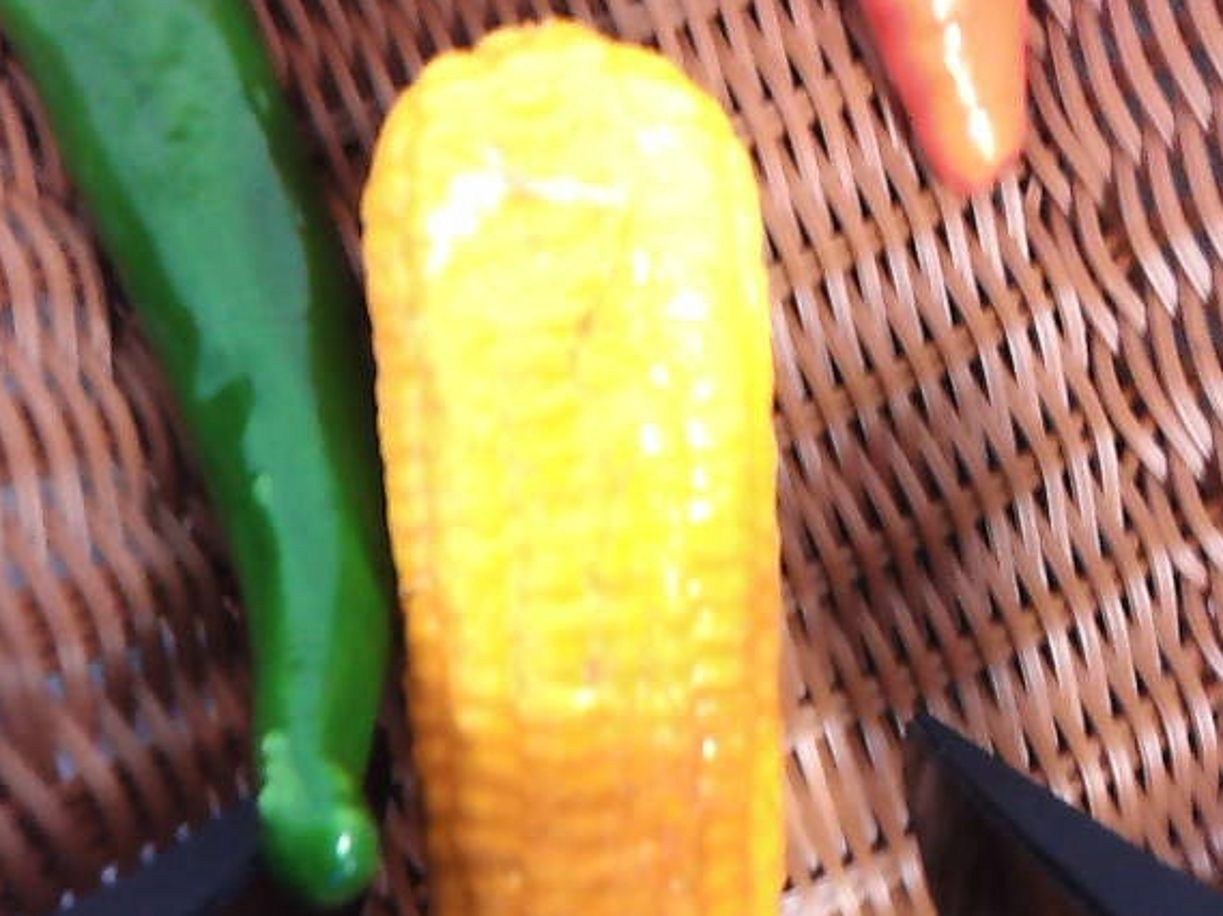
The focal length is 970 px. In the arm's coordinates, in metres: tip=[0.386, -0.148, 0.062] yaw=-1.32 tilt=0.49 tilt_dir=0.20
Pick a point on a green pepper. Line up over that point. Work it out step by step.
Green pepper: pixel (224, 405)
Going straight down, the gripper lands at: (657, 745)
Offset right in the picture ≈ -0.050 m
Offset up in the picture ≈ 0.042 m
Picture right, in the arm's axes = (cos(yaw), sin(yaw)) = (cos(-1.32), sin(-1.32)) = (0.248, -0.969)
Picture up, in the arm's axes = (-sin(yaw), cos(yaw)) = (0.969, 0.248)
Move = offset right * picture right + offset up * picture up = -0.050 * (0.248, -0.969) + 0.042 * (0.969, 0.248) = (0.028, 0.059) m
Target = tip + move = (0.386, -0.148) + (0.028, 0.059) = (0.414, -0.089) m
Distance to move = sqrt(0.028^2 + 0.059^2) = 0.065 m
Lined up before the move (within 0.02 m)? 0.065 >= 0.02, so no
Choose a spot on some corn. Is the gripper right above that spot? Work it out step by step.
Corn: pixel (579, 532)
Going straight down, the gripper lands at: (657, 745)
Offset right in the picture ≈ -0.008 m
Offset up in the picture ≈ 0.025 m
Picture right, in the arm's axes = (cos(yaw), sin(yaw)) = (cos(-1.32), sin(-1.32)) = (0.248, -0.969)
Picture up, in the arm's axes = (-sin(yaw), cos(yaw)) = (0.969, 0.248)
Move = offset right * picture right + offset up * picture up = -0.008 * (0.248, -0.969) + 0.025 * (0.969, 0.248) = (0.022, 0.014) m
Target = tip + move = (0.386, -0.148) + (0.022, 0.014) = (0.408, -0.134) m
Distance to move = sqrt(0.022^2 + 0.014^2) = 0.026 m
Lined up (within 0.02 m)? 0.026 >= 0.02, so no
